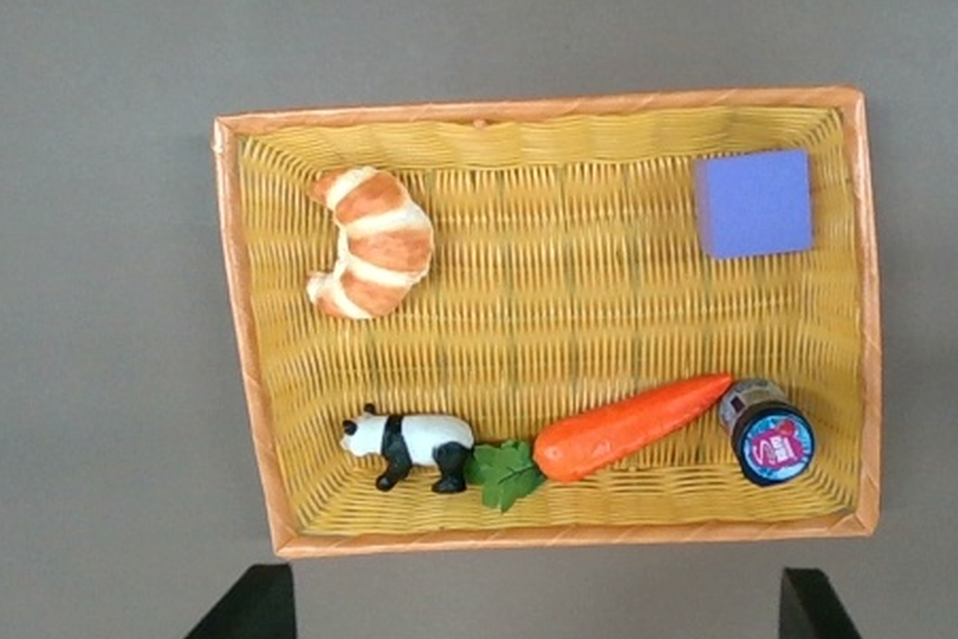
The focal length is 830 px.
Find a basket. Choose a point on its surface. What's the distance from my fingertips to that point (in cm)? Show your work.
Where the fingertips would meet: pixel (537, 617), depth: about 16.4 cm
Basket: pixel (570, 296), depth: about 56.7 cm
Forward = object depth - fingertip depth = 56.7 - 16.4 = 40.3 cm
Right of the fingertips: about -0.2 cm
Down from the fingertips: about -6.9 cm
Straight-line distance = sqrt(forward^2 + right^2 + down^2) = sqrt(40.3^2 + (-0.2)^2 + (-6.9)^2) = 40.9 cm
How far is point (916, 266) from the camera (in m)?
0.569
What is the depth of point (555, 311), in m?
0.569
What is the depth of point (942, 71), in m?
0.550
